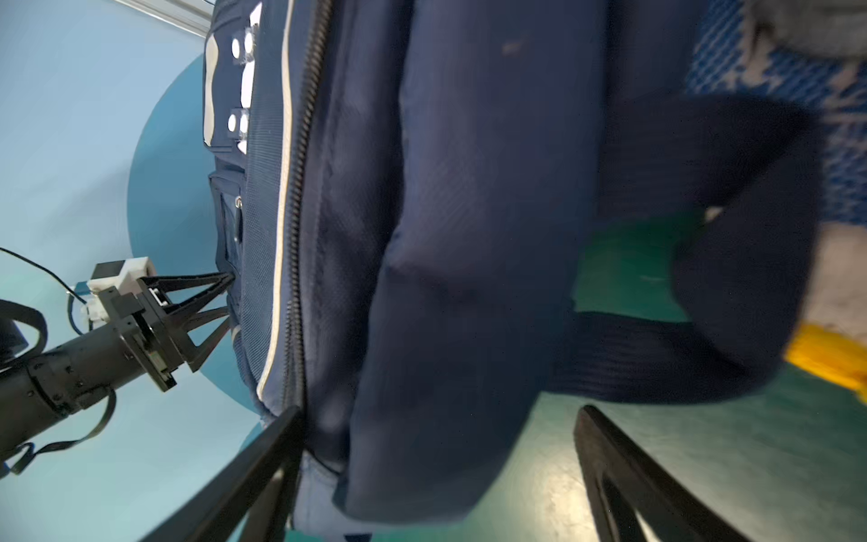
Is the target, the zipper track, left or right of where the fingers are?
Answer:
left
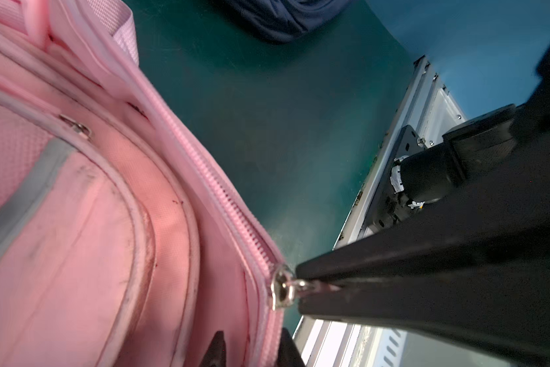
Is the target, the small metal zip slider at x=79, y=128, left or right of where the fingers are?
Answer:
left
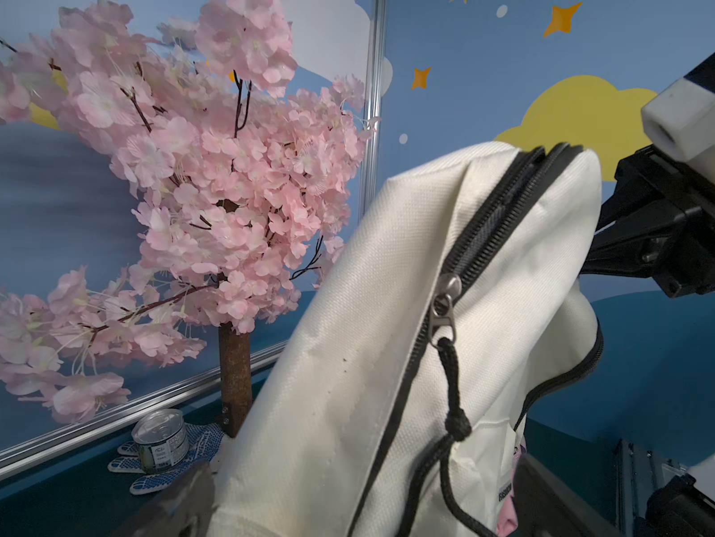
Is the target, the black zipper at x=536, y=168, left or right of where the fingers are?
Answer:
right
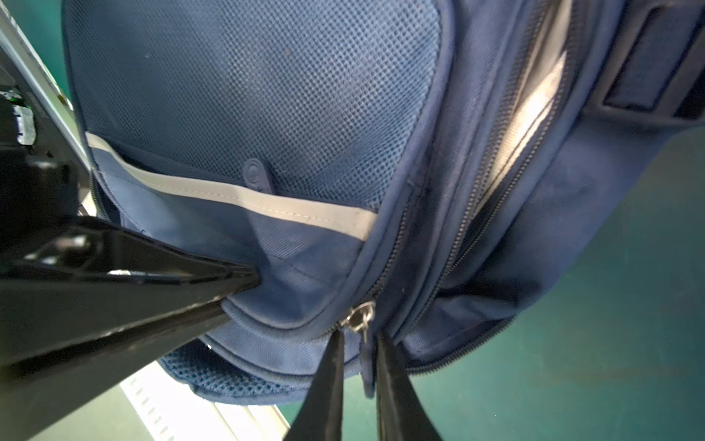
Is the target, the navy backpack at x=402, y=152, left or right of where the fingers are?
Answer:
right
